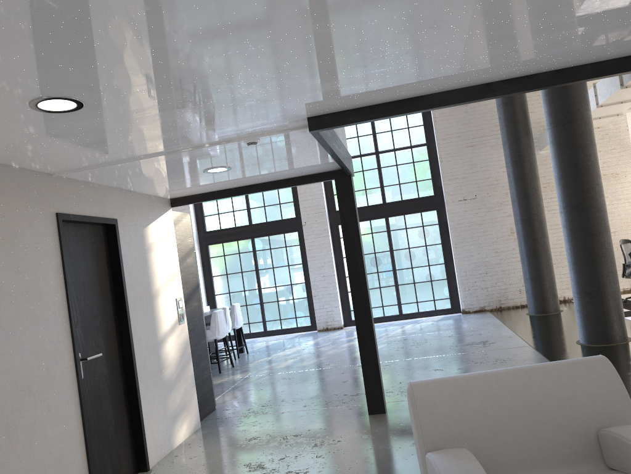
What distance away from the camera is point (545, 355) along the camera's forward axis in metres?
6.34

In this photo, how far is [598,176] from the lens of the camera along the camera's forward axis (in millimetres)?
6531

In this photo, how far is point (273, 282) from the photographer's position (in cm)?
1215

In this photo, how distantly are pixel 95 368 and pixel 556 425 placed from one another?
10.1 feet

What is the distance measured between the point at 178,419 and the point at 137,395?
2.53 ft

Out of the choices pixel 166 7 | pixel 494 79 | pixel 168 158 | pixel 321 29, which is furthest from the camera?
pixel 168 158

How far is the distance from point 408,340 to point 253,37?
24.3 ft

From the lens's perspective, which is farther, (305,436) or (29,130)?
(305,436)

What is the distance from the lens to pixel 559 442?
8.07ft

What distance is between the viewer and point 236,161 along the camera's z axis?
13.6 feet

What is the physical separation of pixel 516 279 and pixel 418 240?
6.93 ft

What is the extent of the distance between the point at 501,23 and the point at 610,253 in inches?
204

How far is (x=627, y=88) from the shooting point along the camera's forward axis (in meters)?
6.66

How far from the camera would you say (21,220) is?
3344 mm

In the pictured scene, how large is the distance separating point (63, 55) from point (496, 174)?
33.4 ft

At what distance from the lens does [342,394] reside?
591 cm

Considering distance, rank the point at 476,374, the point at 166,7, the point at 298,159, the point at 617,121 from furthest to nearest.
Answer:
the point at 617,121
the point at 298,159
the point at 476,374
the point at 166,7

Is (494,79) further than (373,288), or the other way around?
(373,288)

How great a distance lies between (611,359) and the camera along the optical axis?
5.73m

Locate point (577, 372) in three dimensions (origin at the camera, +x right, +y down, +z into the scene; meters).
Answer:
(1.25, 0.61, 2.62)

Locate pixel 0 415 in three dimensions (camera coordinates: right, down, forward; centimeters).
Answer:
(-170, 92, 296)

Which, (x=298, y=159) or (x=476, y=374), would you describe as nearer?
(x=476, y=374)

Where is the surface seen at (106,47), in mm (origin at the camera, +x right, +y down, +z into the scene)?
(-735, -693, 1920)
